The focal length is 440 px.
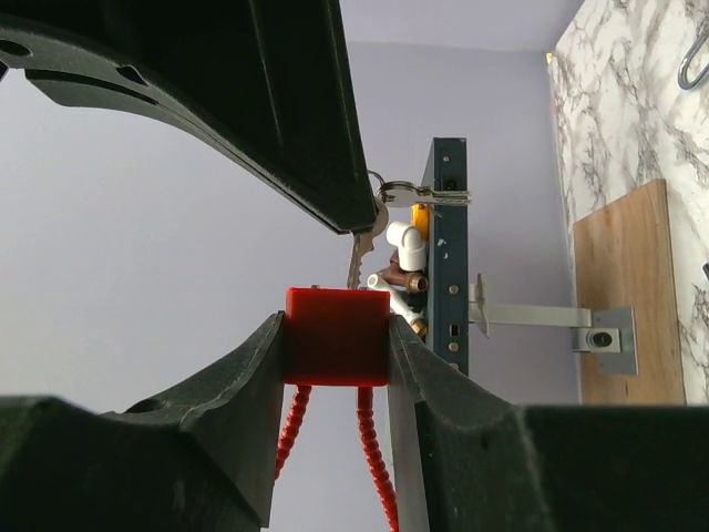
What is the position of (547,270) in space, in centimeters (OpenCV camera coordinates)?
(37.7, -0.1, 85.6)

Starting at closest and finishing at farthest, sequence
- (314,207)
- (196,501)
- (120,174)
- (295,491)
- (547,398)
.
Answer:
(196,501) < (314,207) < (295,491) < (547,398) < (120,174)

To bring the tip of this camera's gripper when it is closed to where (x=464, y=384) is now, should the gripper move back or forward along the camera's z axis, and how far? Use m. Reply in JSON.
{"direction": "back", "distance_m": 0.062}

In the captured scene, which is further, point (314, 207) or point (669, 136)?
point (669, 136)

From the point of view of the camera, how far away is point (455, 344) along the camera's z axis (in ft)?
1.689

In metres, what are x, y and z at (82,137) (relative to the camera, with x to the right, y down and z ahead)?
(-0.550, -0.267, 0.859)

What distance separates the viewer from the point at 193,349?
0.770 metres

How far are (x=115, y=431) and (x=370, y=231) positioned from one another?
0.108 meters

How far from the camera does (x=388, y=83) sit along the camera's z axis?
942mm

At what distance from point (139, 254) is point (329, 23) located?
0.789 meters

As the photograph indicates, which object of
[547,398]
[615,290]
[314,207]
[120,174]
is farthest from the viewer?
[120,174]

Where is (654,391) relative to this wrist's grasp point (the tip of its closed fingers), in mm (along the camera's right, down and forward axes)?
(408, 144, 432)

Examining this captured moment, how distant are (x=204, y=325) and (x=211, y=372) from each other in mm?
735

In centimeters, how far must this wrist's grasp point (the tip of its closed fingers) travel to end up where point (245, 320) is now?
67.4

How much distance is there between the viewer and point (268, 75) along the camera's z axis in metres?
0.128

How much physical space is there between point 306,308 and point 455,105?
91.4cm

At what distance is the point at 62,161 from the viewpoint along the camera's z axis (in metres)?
0.844

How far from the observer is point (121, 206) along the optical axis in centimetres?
82.7

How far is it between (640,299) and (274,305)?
589 millimetres

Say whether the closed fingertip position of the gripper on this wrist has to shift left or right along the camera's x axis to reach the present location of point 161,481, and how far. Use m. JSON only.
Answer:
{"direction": "left", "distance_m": 0.019}

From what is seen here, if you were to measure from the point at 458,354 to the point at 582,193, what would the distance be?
0.485 metres

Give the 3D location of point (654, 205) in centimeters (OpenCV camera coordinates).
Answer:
(41.2, -9.1, 59.6)

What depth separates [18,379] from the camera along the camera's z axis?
2.427 ft

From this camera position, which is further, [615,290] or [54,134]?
[54,134]

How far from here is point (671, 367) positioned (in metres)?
0.554

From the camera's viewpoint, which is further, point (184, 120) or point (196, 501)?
point (184, 120)

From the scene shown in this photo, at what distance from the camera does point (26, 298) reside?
0.774 metres
